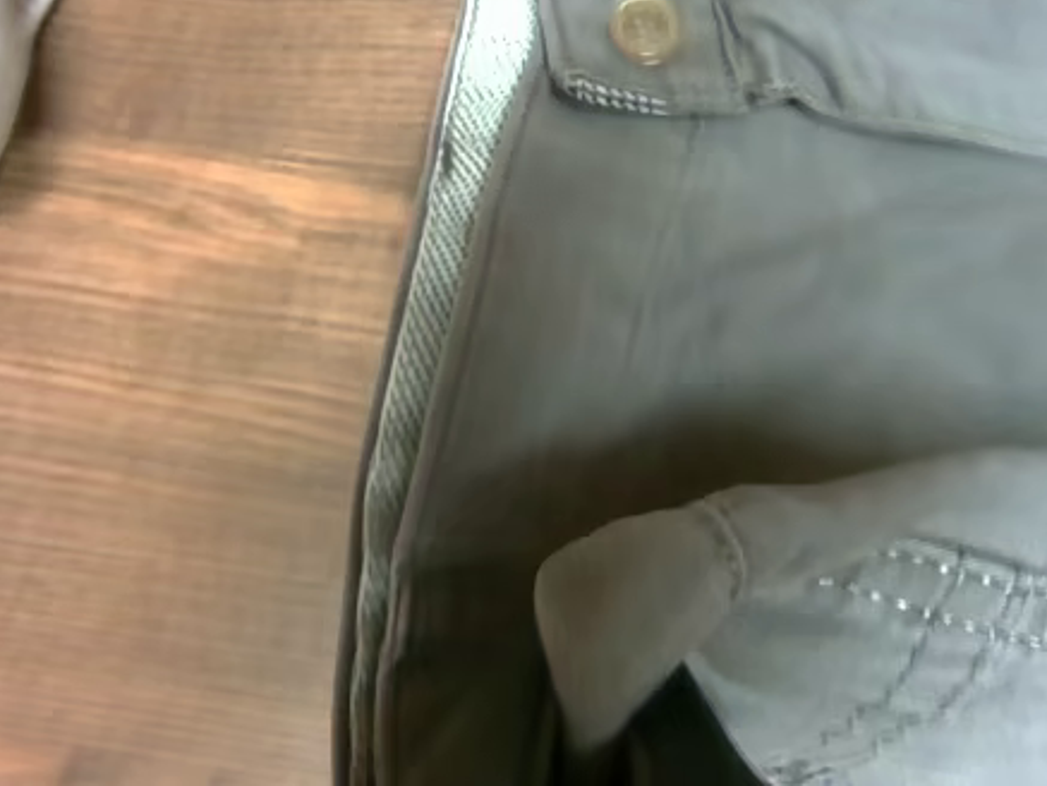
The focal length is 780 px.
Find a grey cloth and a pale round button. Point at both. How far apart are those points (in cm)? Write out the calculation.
Grey cloth: at (937, 226), depth ≈ 19.6 cm
Pale round button: at (645, 20), depth ≈ 18.2 cm
Offset across the image ≈ 8.8 cm
Depth offset = 19.6 − 18.2 = 1.4 cm
Distance = √(offset across the image² + depth offset²) = √(8.8² + 1.4²) = 8.9 cm
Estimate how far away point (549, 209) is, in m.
0.186
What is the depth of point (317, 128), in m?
0.176
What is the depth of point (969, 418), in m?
0.197
